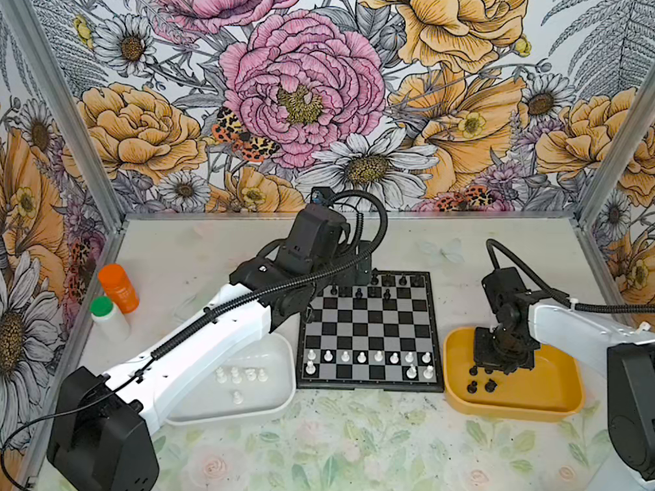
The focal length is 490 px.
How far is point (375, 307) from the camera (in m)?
1.05
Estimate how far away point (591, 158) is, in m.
1.16
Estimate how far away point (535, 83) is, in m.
1.02
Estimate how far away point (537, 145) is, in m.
1.14
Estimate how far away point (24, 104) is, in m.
0.92
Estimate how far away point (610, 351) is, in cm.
51.9
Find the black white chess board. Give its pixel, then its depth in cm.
(380, 334), 100.3 cm
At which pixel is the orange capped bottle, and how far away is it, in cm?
(115, 279), 99.3 cm
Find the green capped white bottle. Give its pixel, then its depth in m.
(113, 323), 0.951 m
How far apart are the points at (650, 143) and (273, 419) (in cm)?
96.2
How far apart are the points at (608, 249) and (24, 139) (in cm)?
130.0
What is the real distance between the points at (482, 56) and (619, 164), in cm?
44.3
